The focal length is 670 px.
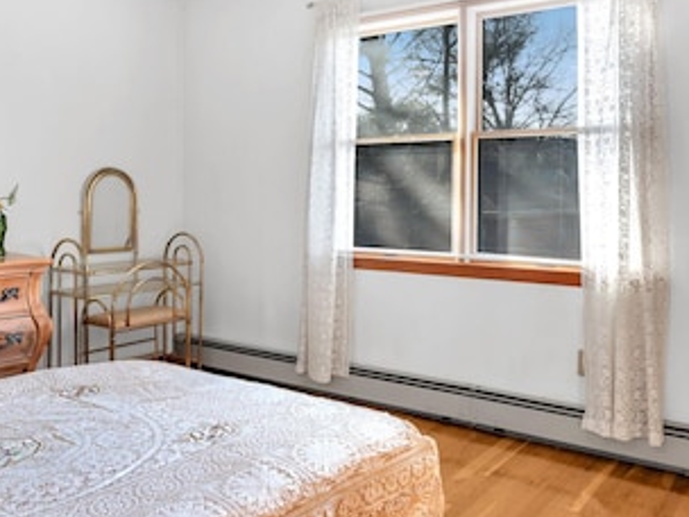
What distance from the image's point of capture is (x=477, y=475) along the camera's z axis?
2894 mm

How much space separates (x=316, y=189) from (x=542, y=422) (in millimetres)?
1722

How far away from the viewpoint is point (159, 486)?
1636 millimetres

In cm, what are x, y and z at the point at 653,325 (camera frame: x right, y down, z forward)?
(132, 28, 280)

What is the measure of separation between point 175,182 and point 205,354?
1.18 meters

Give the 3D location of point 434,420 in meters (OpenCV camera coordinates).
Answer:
(0.48, 0.84, 3.58)

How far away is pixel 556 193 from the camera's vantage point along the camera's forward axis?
3.19 metres

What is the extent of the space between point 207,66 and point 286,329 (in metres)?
1.82

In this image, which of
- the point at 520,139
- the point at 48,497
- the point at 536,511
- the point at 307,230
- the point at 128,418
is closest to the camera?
the point at 48,497

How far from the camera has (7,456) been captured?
5.98 feet

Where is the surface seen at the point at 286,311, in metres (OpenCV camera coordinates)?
(-0.34, 0.31, 4.16)

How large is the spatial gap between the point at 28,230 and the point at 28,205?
14 centimetres

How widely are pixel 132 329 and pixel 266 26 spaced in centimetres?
201

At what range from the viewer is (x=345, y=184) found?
12.3 feet

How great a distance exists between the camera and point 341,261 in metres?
3.78

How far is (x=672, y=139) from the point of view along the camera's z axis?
9.02 ft

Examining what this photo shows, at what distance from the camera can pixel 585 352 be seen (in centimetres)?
298

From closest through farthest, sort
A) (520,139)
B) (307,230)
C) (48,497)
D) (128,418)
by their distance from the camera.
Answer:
(48,497), (128,418), (520,139), (307,230)

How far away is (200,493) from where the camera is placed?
161cm

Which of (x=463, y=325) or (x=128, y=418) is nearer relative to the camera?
(x=128, y=418)

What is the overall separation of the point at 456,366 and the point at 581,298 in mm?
765

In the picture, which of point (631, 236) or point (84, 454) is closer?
point (84, 454)

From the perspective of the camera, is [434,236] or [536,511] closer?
[536,511]
